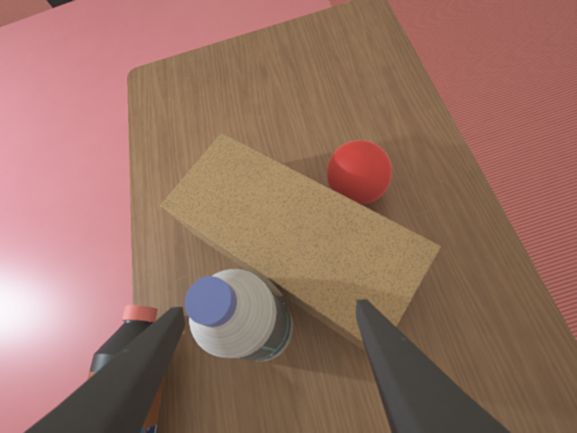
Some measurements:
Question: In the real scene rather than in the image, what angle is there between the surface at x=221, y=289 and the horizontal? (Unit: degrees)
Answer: 0

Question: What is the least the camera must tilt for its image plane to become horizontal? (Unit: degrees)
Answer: 26

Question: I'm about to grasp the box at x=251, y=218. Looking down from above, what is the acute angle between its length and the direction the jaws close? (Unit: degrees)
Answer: 37

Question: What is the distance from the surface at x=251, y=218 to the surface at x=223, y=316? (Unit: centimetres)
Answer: 12

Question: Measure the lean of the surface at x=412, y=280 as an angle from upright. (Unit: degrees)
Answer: 90

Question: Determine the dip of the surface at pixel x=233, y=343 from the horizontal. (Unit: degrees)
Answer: 57

